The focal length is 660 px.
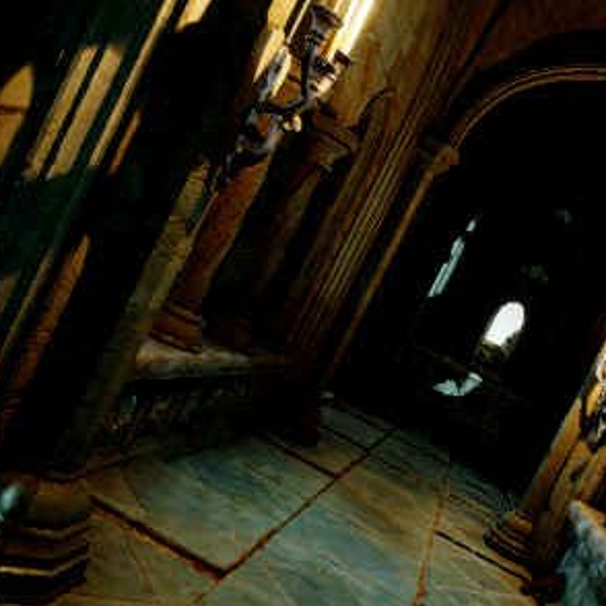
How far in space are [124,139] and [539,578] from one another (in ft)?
16.8

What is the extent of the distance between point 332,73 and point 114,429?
2.28 m

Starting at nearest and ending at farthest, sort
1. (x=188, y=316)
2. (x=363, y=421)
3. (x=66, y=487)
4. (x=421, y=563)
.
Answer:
(x=66, y=487), (x=188, y=316), (x=421, y=563), (x=363, y=421)

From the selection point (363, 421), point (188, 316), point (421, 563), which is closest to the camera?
point (188, 316)

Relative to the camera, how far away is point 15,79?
2.21 metres

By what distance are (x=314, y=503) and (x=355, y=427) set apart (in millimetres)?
3622

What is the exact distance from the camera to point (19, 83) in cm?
224

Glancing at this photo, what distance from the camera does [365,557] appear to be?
14.4 feet

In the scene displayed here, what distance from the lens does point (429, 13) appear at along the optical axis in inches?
217

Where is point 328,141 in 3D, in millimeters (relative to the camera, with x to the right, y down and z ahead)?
(233, -1169, 5017)

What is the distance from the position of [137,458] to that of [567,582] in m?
3.51

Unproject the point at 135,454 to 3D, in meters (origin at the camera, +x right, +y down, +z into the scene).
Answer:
(-0.99, 0.94, 4.16)

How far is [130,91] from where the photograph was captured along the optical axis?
2.42 m

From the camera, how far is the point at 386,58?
16.7 feet

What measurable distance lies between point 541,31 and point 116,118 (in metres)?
5.17

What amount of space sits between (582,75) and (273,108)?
475 cm

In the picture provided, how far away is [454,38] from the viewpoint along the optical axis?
608cm

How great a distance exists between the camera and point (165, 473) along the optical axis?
424 centimetres

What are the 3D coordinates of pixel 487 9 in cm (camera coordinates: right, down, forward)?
(173, -266, 610)

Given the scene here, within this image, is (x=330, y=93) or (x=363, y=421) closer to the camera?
(x=330, y=93)

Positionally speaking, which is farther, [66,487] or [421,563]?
[421,563]

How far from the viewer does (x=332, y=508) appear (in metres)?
5.10
